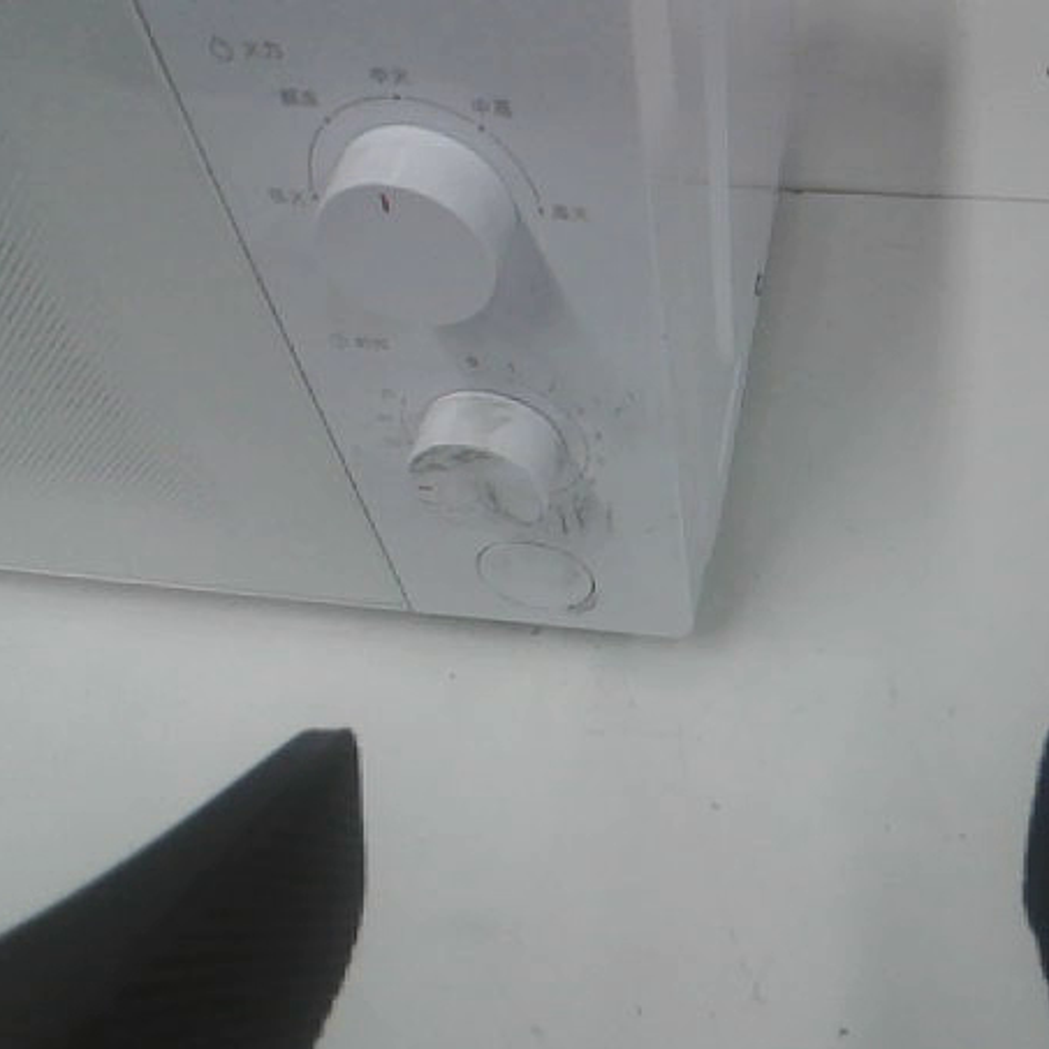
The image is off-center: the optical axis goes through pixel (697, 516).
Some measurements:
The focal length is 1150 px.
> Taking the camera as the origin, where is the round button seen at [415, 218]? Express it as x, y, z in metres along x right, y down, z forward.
(-0.054, -0.056, 0.223)
